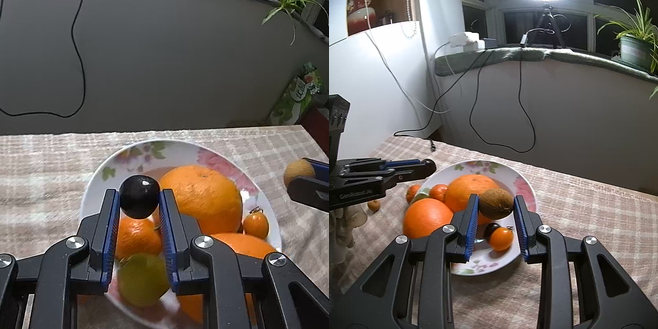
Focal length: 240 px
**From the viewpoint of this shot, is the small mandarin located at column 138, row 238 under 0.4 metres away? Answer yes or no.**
Yes.

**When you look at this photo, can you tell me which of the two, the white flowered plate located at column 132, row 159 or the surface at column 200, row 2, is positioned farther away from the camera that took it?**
surface at column 200, row 2

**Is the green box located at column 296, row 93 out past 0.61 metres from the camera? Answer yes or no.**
Yes.

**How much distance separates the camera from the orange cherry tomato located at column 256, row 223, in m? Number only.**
0.200

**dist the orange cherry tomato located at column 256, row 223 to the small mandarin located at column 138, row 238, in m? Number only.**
0.108

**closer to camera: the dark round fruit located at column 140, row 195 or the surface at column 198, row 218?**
dark round fruit located at column 140, row 195

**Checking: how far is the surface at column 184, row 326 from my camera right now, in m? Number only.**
0.132

